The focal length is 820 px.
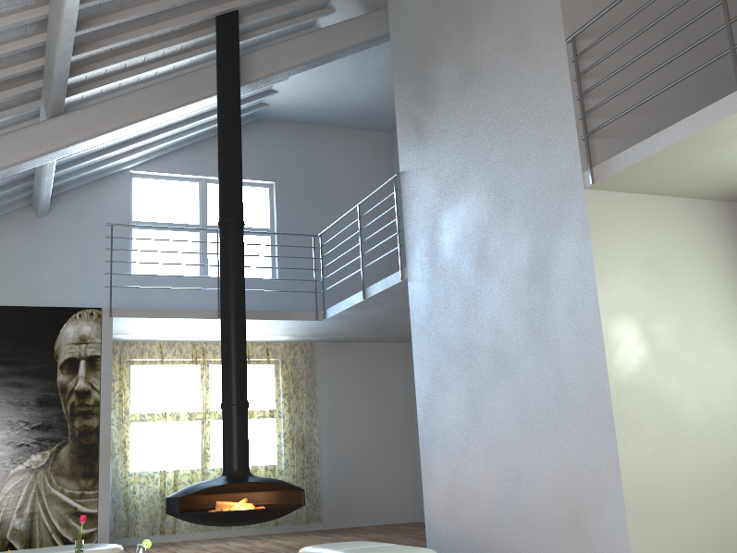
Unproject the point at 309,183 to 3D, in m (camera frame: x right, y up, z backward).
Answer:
(-0.87, 1.36, -11.99)

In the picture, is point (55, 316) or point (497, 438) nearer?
point (497, 438)

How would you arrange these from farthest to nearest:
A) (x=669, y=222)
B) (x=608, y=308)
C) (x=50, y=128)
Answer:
(x=50, y=128)
(x=669, y=222)
(x=608, y=308)

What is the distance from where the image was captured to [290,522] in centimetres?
1633

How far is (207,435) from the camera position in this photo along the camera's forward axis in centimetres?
1575

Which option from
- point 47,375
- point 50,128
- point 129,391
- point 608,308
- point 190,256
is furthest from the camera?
point 129,391

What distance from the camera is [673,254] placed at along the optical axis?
555 centimetres

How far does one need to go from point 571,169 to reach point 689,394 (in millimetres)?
1629

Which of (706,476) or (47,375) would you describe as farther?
(47,375)

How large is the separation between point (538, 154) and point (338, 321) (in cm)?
452

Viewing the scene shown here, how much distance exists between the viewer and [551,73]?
226 inches

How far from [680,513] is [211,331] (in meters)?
6.31

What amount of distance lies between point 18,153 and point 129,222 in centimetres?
370

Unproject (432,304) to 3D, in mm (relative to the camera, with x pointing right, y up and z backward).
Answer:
(558, -247, -7240)

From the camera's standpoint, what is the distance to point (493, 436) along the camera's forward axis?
6.28 meters

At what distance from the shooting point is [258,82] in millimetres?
8476

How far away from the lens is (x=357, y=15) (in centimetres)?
928

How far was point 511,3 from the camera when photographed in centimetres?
623

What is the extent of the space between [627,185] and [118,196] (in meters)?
7.42

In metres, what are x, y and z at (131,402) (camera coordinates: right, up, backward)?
(-4.45, -2.37, -15.30)

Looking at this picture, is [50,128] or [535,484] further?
[50,128]

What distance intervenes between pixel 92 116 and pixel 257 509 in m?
3.90

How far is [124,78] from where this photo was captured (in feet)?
26.2
